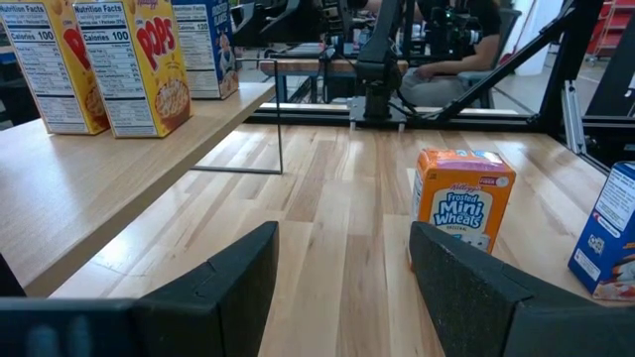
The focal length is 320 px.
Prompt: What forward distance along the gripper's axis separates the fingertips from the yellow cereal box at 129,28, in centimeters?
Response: Along where the gripper points, the separation between its tips and the yellow cereal box at 129,28 is 15.3 centimeters.

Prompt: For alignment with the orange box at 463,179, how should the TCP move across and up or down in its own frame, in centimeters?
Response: To line the gripper up with the orange box at 463,179 in its own frame, it should move 11.4 centimeters to the right and 3.8 centimeters down.

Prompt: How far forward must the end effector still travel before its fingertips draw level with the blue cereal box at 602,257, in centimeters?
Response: For the fingertips to be even with the blue cereal box at 602,257, the arm must advance 15.0 centimeters.

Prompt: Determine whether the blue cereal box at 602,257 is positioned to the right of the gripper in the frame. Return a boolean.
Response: true

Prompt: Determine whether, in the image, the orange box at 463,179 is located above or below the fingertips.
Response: The orange box at 463,179 appears above the fingertips in the image.

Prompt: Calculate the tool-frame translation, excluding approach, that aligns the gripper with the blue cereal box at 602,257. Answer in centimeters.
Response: Aligning the claw with the blue cereal box at 602,257 in the gripper frame takes 24.4 centimeters to the right and 10.7 centimeters down.

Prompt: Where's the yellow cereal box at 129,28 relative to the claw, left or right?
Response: To center on the yellow cereal box at 129,28, the arm must translate left.

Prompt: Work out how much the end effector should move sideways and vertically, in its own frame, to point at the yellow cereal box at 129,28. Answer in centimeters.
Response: To center the yellow cereal box at 129,28 on the tool axis, the gripper moves 14.6 centimeters to the left and 8.1 centimeters up.

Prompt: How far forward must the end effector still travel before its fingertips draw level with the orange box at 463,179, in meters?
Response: The fingertips would draw level with the orange box at 463,179 after a forward move of 0.164 meters.

